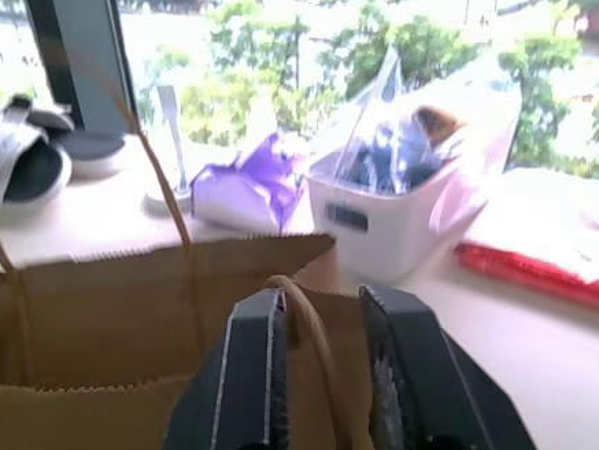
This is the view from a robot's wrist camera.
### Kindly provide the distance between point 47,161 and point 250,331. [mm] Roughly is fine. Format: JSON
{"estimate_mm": 558}

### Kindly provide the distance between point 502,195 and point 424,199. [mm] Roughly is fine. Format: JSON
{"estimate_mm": 141}

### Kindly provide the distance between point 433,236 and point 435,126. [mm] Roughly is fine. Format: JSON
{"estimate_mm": 88}

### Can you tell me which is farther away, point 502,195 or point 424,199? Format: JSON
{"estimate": "point 502,195"}

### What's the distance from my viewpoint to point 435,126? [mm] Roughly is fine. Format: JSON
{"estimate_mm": 445}

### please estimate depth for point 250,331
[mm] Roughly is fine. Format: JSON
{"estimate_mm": 80}

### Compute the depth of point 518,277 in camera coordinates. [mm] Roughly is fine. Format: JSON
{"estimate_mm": 432}

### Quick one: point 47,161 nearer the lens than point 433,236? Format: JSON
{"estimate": false}

